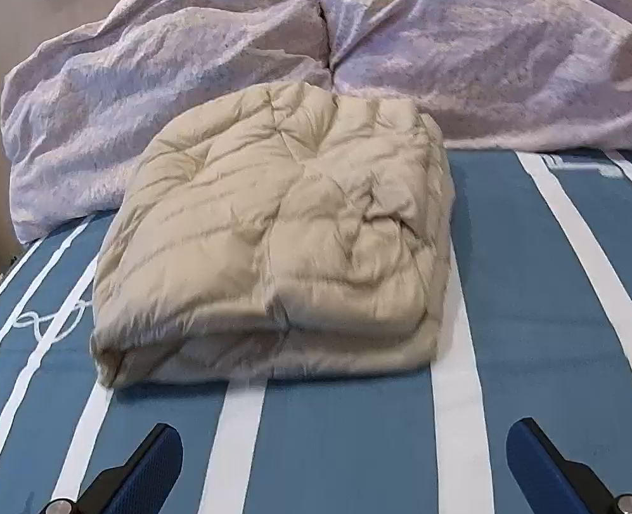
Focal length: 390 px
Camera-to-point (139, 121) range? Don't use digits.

Five hundred nine millimetres.

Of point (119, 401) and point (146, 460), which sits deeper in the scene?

Point (119, 401).

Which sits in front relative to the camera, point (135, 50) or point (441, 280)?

Point (441, 280).

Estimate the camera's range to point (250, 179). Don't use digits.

Two hundred sixty-six millimetres.

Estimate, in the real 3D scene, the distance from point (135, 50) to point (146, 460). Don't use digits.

Five hundred sixty-four millimetres.

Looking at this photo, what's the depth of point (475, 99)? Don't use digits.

Four hundred fourteen millimetres.

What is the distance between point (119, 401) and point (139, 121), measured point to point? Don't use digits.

Four hundred eleven millimetres.

